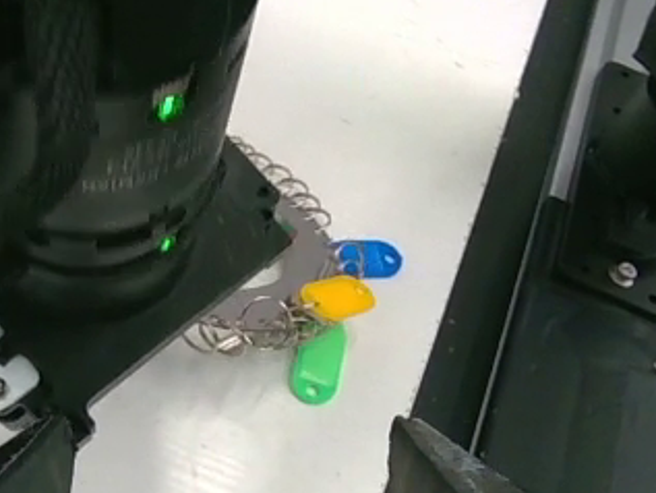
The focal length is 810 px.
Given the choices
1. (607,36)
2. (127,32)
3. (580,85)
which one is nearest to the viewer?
(127,32)

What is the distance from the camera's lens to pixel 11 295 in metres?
0.19

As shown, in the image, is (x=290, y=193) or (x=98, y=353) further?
(x=290, y=193)

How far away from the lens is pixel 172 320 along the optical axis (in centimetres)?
20.8

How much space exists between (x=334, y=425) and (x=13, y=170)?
0.888 ft

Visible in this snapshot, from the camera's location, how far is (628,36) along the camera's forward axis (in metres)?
0.62

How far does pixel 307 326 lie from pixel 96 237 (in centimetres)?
22.4

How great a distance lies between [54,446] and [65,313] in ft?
0.23

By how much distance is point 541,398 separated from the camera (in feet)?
1.33

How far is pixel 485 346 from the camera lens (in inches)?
16.75

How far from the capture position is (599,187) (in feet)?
1.63

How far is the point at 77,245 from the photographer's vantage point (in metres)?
0.16

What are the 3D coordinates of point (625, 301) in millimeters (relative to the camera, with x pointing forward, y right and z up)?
(454, 159, -31)

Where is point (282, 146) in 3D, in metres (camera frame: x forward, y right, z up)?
(0.468, -0.027, 0.056)

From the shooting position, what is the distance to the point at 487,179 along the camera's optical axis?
0.50 metres

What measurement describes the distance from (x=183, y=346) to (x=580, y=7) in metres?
0.43

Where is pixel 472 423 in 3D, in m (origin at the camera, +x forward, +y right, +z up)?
(0.396, 0.070, -0.086)

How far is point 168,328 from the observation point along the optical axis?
0.21 metres

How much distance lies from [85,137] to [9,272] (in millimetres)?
76

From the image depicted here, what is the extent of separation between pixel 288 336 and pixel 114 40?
278 millimetres

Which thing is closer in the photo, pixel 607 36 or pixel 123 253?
pixel 123 253

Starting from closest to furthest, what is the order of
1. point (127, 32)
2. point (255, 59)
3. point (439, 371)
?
point (127, 32), point (439, 371), point (255, 59)

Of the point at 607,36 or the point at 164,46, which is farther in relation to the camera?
the point at 607,36
